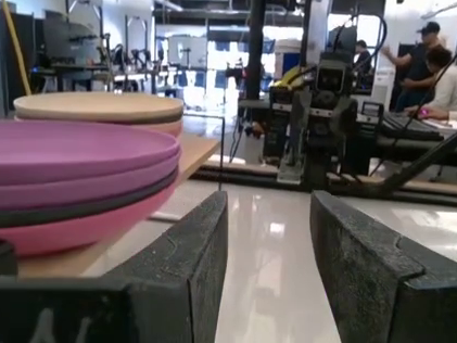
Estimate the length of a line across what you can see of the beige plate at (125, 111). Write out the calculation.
Physical size ≈ 18.1 cm
Edges: (14, 104), (181, 109)
Size in pixels = √((181 − 14)² + (109 − 104)²) = 167 px
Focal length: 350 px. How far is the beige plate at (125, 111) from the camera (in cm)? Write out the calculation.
Distance = focal length × physical size / size in pixels = 350 × 18.1 / 167 = 37.9 cm
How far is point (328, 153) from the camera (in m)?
0.74
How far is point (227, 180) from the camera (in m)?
0.78
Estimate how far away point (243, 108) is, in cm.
113.1
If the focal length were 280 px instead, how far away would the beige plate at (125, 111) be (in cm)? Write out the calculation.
Distance = focal length × physical size / size in pixels = 280 × 18.1 / 167 = 30.3 cm
